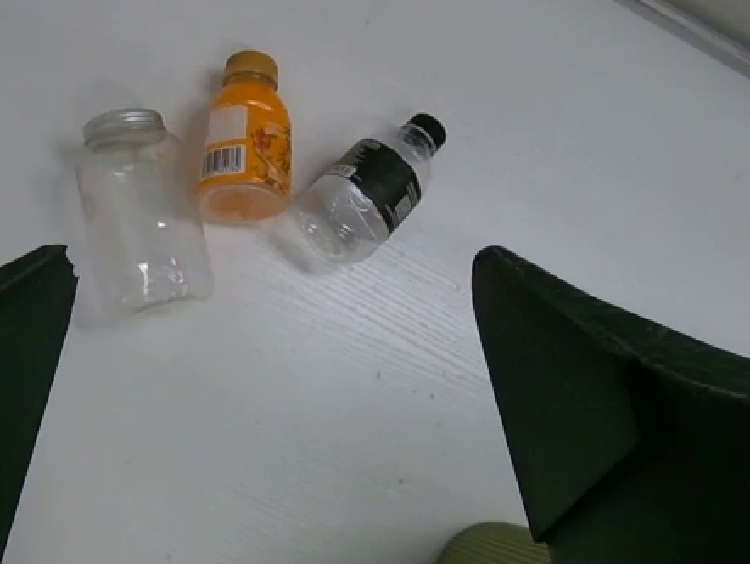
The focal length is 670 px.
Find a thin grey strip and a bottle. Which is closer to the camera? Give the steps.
Thin grey strip: pixel (727, 50), depth ≈ 65.6 cm
Bottle: pixel (245, 186), depth ≈ 42.6 cm
Compare the depths: 42.6 < 65.6
Answer: bottle
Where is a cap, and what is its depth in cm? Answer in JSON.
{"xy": [421, 121], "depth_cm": 50.6}
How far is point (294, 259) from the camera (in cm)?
48.6
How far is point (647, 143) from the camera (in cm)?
59.7
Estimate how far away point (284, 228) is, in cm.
49.0
